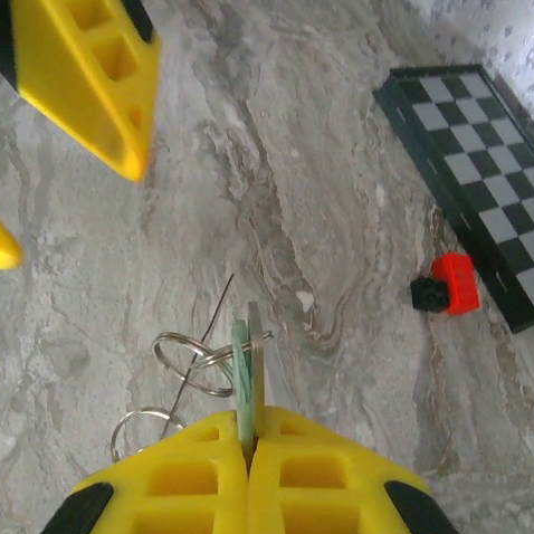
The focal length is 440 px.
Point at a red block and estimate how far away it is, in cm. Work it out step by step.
Pixel: (454, 268)
Endpoints: (446, 254), (467, 310)
Size in the image = √((467 − 446)² + (310 − 254)²) = 60 px
True size ≈ 6.4 cm
Distance from the camera = focal length × true size / size in the image = 440 × 6.4 / 60 = 46.9 cm
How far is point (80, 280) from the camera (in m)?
0.367
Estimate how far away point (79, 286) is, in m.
0.365
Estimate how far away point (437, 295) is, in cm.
45.6
